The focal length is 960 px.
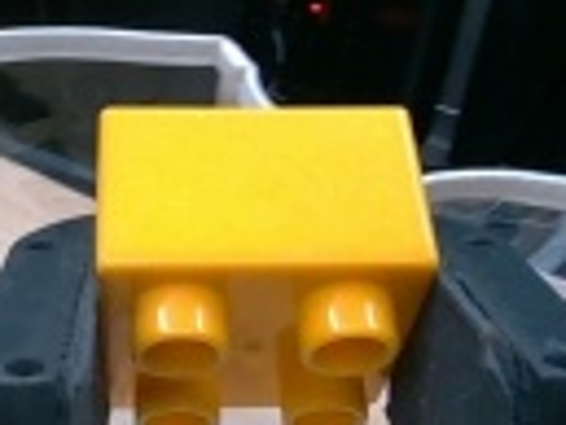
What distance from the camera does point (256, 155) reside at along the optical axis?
96mm

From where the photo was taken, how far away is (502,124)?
208.2 centimetres

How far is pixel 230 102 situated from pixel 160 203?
0.23 meters

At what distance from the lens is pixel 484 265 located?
0.09 meters

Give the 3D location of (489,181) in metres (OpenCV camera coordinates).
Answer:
(0.060, -0.009, 0.290)

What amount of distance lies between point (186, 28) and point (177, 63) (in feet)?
4.39

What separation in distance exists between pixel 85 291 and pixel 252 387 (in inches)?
1.02

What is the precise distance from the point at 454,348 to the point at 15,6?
167.8 cm

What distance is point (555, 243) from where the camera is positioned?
304mm

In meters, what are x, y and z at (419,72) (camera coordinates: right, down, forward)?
(0.241, -0.255, 1.777)

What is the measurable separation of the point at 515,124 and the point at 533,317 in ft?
6.71

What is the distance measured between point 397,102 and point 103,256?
70.42 inches

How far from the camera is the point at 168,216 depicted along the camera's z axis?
3.56 inches

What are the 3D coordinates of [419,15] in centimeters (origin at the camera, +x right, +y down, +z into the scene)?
(24.2, -36.0, 178.3)

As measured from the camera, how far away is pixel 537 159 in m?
2.08

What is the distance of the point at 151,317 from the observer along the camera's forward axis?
8.7cm

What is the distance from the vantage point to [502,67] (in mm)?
2029

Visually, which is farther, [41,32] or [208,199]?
[41,32]

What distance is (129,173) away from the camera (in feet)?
0.30

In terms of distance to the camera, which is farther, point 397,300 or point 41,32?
point 41,32
